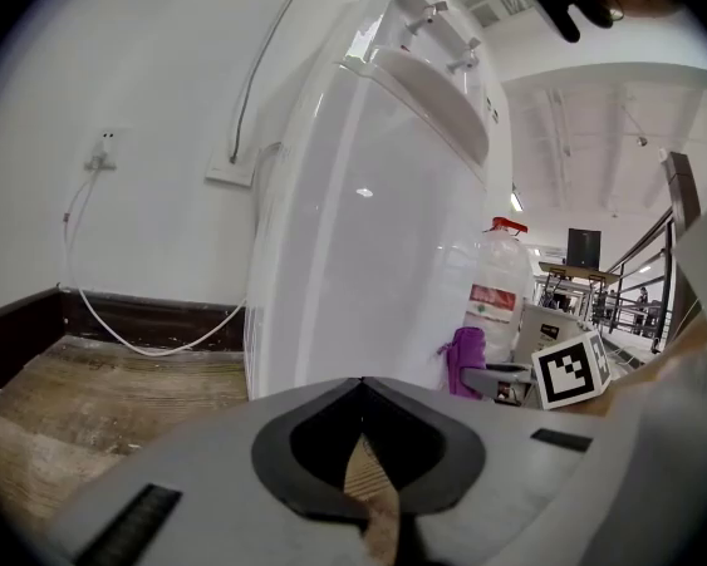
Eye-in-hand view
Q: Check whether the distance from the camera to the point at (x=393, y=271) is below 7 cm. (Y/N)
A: N
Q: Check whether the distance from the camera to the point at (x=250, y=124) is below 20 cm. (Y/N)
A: N
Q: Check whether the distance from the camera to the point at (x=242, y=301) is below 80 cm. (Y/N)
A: Y
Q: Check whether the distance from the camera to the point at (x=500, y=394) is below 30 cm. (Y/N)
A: Y
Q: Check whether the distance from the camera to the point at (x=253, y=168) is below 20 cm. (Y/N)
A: N
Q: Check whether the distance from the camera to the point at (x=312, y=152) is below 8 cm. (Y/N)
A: N
